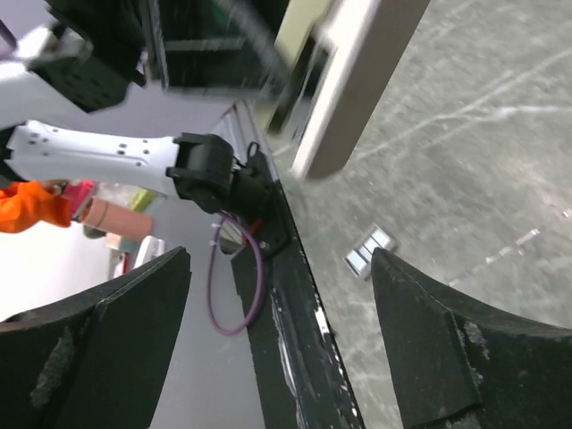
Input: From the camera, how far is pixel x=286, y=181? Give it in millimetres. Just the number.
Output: 526
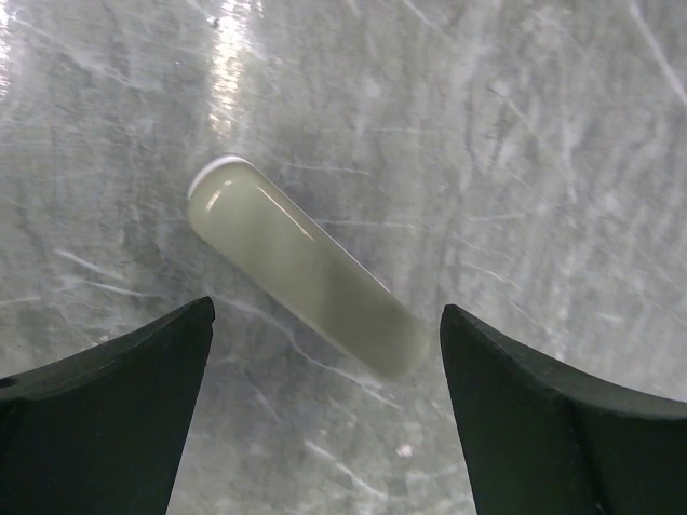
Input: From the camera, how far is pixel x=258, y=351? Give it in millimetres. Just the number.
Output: 195
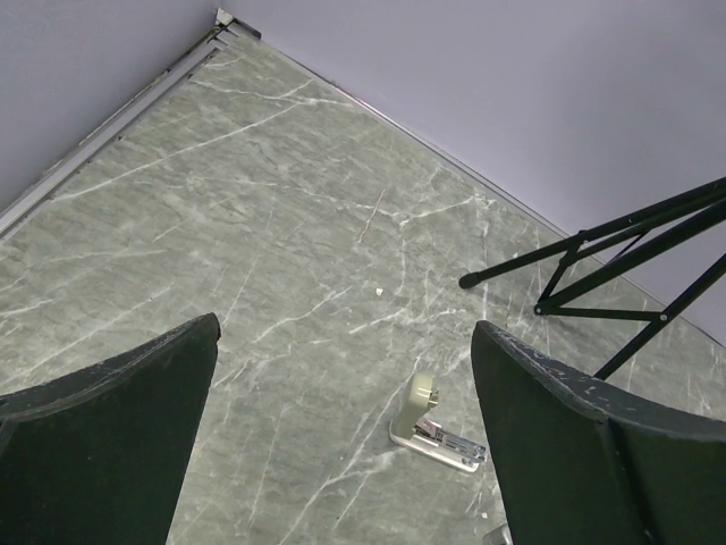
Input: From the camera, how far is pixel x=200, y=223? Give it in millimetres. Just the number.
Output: 460
